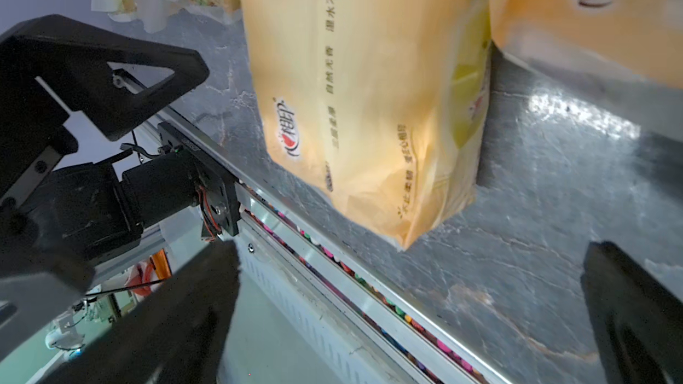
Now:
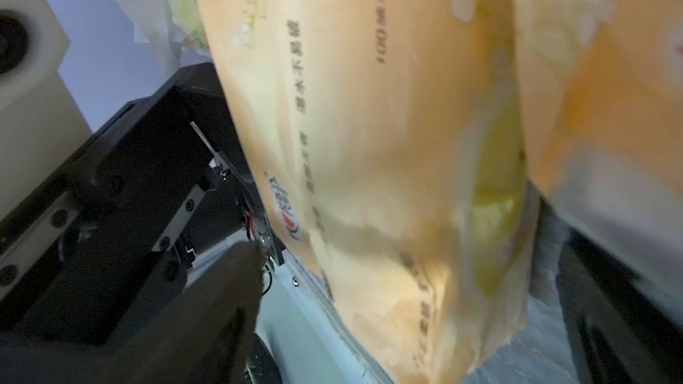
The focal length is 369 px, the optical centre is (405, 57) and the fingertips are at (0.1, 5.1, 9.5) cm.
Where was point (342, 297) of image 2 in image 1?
[340, 183]
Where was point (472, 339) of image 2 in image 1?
[444, 182]
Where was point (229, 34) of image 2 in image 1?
out of view
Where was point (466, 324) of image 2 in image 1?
[442, 168]
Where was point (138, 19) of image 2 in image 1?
out of view
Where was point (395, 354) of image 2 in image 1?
[383, 216]
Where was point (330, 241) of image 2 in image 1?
[340, 132]
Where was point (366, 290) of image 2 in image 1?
[361, 173]
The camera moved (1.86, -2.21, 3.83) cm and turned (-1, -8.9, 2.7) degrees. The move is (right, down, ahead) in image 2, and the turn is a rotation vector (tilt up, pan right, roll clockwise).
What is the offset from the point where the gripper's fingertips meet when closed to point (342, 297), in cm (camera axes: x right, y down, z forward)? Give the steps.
In image 1: (340, 183)
Lens distortion: small
Without the rotation = (340, 183) rotated by (1, 8.9, -2.7) degrees = (404, 176)
Shift in y = 176 - 297 = -121 px
Pixels from centre = 176 - 57 = 119 px
Depth = (focal length · move down - pixels from centre · move ahead) / shift = (369 · (-2.21) - 119 · 3.83) / (-121) = (-815.49 - 455.77) / (-121) = -1271.26 / (-121) = 10.5 cm
Right of the camera ≈ -1.8 cm
Down from the camera ≈ 6.4 cm
From the fingertips = (right, down, depth) - fingertips = (-1.8, 6.4, 10.5) - (0.1, 5.1, 9.5) = (-1.9, 1.3, 1.0) cm
Would the fingertips close on that exact spot? maybe
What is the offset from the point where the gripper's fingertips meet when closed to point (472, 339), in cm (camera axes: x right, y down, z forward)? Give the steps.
In image 1: (444, 182)
Lens distortion: small
Without the rotation = (444, 182) rotated by (1, 8.9, -2.7) degrees = (509, 175)
Shift in y = 175 - 339 = -164 px
Pixels from centre = 175 - 57 = 118 px
Depth = (focal length · move down - pixels from centre · move ahead) / shift = (369 · (-2.21) - 118 · 3.83) / (-164) = (-815.49 - 451.94) / (-164) = -1267.43 / (-164) = 7.7 cm
Right of the camera ≈ 1.4 cm
Down from the camera ≈ 5.5 cm
From the fingertips = (right, down, depth) - fingertips = (1.4, 5.5, 7.7) - (0.1, 5.1, 9.5) = (1.3, 0.4, -1.8) cm
Would the fingertips close on that exact spot? yes
